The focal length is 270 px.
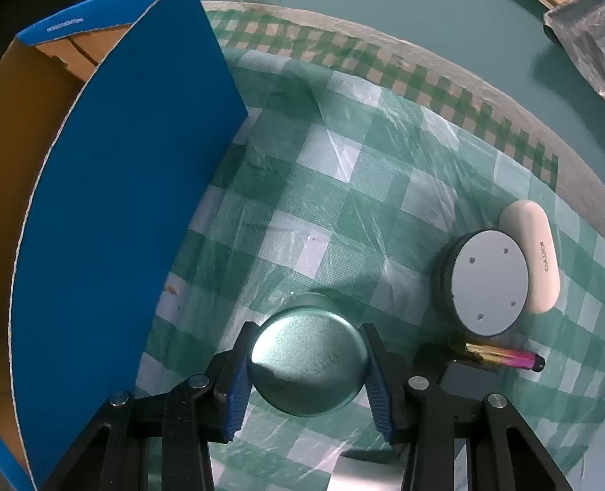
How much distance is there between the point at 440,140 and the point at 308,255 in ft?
0.376

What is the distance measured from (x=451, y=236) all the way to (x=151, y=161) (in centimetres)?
16.4

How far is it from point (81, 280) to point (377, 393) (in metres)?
0.114

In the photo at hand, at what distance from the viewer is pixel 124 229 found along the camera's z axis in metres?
0.098

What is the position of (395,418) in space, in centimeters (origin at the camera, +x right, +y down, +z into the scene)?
(2.5, 4.7, 6.1)

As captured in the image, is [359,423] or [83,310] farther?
[359,423]

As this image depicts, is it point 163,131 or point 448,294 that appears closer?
point 163,131

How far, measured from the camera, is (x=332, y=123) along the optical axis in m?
0.159

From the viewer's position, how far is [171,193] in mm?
124

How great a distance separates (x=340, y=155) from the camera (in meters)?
0.157

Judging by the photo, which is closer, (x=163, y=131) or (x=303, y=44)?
(x=163, y=131)

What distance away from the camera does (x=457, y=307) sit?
119 mm

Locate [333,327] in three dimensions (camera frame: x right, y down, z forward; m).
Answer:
(0.011, 0.028, 0.091)

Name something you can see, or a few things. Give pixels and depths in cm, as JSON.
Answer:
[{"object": "white oval case", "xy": [536, 259], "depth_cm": 12.1}, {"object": "checked tablecloth", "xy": [364, 188], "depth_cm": 15.5}, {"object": "cardboard box", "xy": [110, 223], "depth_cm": 8.7}, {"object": "round green tin", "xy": [308, 366], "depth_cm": 8.8}, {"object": "grey disc", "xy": [489, 283], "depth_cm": 11.9}, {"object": "pink-and-gold pen", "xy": [504, 355], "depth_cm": 12.3}]

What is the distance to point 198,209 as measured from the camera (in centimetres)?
15.8

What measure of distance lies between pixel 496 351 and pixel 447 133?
143 mm

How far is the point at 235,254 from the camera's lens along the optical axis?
0.509 ft

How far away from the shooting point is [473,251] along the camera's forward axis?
0.121m
